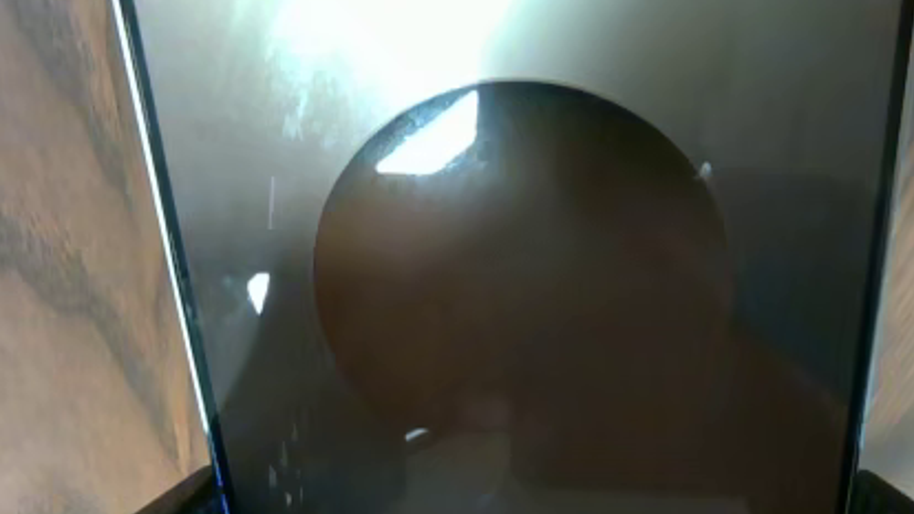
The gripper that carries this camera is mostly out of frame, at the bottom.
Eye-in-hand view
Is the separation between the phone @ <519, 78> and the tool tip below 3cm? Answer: no
